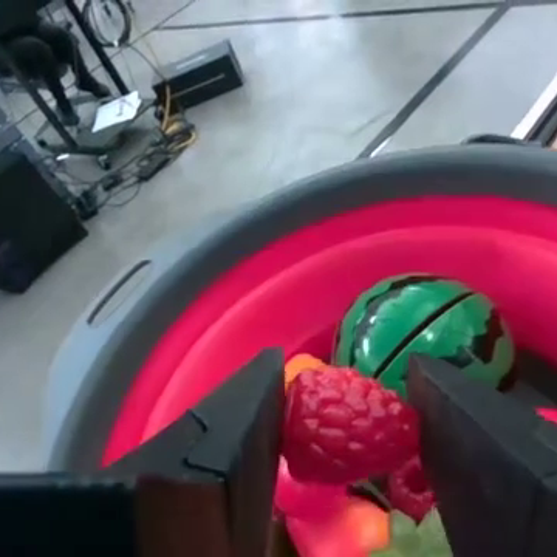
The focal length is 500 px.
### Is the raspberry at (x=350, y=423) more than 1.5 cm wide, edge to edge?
Yes.

